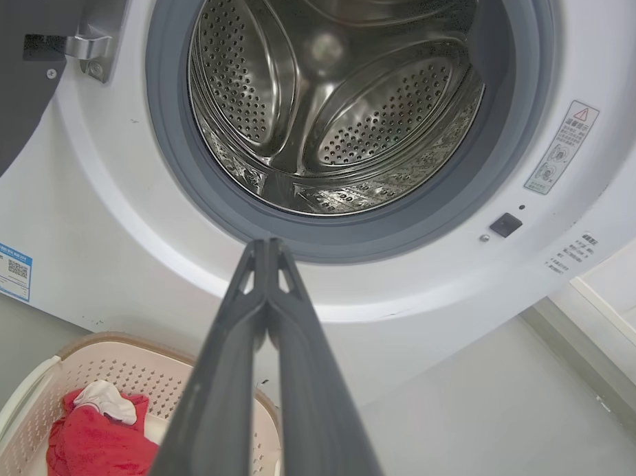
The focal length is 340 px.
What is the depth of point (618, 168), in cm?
27.3
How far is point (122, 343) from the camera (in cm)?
41.9
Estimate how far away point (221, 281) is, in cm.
43.3
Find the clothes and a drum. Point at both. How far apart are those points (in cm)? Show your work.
Clothes: pixel (99, 446), depth ≈ 39.5 cm
Drum: pixel (337, 95), depth ≈ 64.9 cm
Difference across the image ≈ 60.8 cm
Depth difference = 64.9 − 39.5 = 25.4 cm
Total distance = √(difference across the image² + depth difference²) = √(60.8² + 25.4²) = 65.9 cm
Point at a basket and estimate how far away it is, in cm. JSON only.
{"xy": [137, 366], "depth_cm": 44.8}
